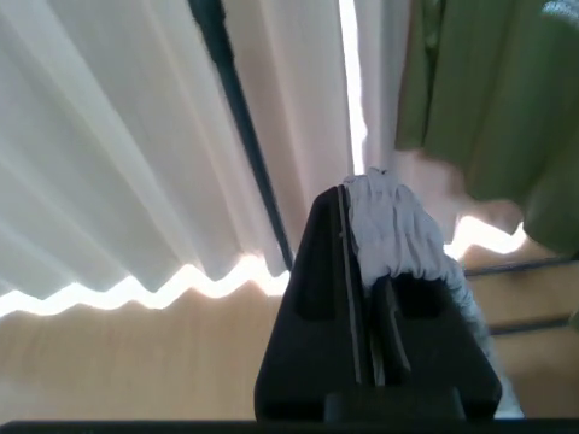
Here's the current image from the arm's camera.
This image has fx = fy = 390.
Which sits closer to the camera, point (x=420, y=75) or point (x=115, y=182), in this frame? Point (x=420, y=75).
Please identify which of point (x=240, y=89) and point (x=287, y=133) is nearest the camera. Point (x=240, y=89).
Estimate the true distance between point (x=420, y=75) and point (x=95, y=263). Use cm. ~88.9 cm.
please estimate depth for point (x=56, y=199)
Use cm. ~84.0 cm.
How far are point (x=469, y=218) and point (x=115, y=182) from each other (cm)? ~84.9 cm.
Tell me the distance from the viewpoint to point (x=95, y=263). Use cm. ~104.5 cm.
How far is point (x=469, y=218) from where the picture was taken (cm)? ~99.1 cm.
